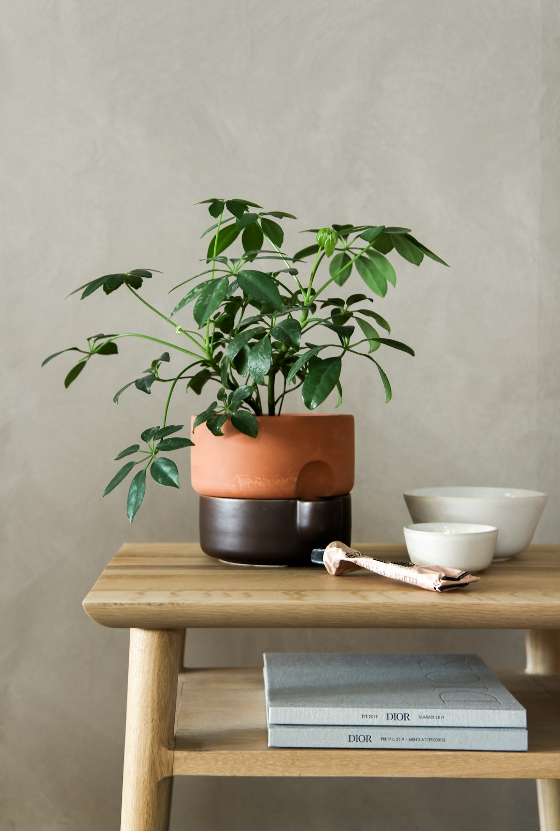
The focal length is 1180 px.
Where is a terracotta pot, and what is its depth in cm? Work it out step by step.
Position in the image: (277, 458)
Edge pixels: (190, 466), (353, 451)
Span in pixels = sqrt((353 - 190)^2 + (466 - 451)^2) = 164 px
Physical span ≈ 19.7 cm
Depth = focal length * physical span / span in pixels = 1180 * 19.7 / 164 = 141.7 cm
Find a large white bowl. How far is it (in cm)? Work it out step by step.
Position in the image: (483, 511)
Edge pixels: (405, 498), (537, 521)
Span in pixels = sqrt((537 - 405)^2 + (521 - 498)^2) = 134 px
Physical span ≈ 16.7 cm
Depth = focal length * physical span / span in pixels = 1180 * 16.7 / 134 = 147.1 cm
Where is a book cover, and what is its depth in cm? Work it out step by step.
Position in the image: (398, 738)
Edge pixels: (268, 736), (525, 738)
Span in pixels = sqrt((525 - 268)^2 + (738 - 736)^2) = 257 px
Physical span ≈ 27.4 cm
Depth = focal length * physical span / span in pixels = 1180 * 27.4 / 257 = 125.8 cm
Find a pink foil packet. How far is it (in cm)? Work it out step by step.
Position in the image: (392, 570)
Edge pixels: (312, 555), (475, 582)
Span in pixels = sqrt((475 - 312)^2 + (582 - 555)^2) = 165 px
Physical span ≈ 18.3 cm
Depth = focal length * physical span / span in pixels = 1180 * 18.3 / 165 = 130.9 cm
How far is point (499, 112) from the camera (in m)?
1.790
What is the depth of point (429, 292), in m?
1.798
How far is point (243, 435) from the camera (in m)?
1.413
